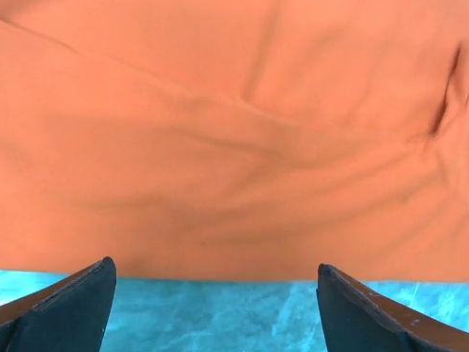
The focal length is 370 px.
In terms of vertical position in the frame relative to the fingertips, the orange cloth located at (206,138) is further up.
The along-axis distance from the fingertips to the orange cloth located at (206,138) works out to 0.103 meters.
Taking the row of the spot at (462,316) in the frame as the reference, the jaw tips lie above it.
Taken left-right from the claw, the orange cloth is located 0.009 meters to the left.
